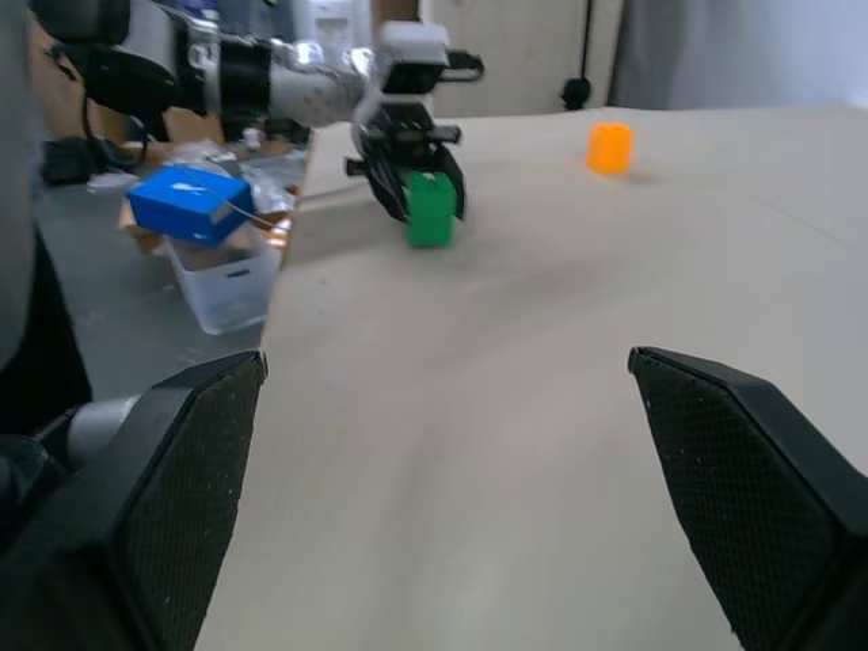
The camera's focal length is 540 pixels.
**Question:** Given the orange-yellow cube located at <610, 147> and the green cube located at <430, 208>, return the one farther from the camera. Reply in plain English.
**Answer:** From the camera's viewpoint, the farther of the orange-yellow cube located at <610, 147> and the green cube located at <430, 208> is the orange-yellow cube.

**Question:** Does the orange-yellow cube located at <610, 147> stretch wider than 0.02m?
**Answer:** yes

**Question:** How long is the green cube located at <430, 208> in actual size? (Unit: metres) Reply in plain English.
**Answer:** The object referred to as the green cube located at <430, 208> is roughly 0.050m long.

